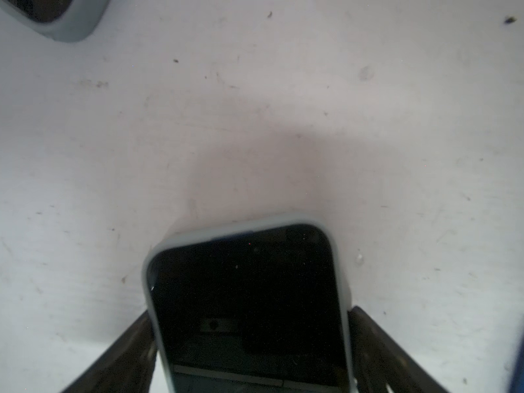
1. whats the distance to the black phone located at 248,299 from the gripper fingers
I'd put it at 2.0 cm.
